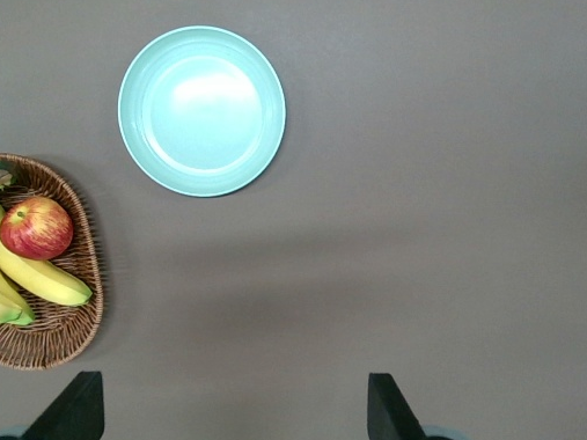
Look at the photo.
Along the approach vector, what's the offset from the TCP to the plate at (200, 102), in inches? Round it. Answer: 16
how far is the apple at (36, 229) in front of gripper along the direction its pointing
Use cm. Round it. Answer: 35
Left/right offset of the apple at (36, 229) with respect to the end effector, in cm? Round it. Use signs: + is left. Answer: +25
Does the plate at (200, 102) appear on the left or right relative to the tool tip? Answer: left
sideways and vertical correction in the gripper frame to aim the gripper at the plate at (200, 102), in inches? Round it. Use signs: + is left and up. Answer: (+3, +6)
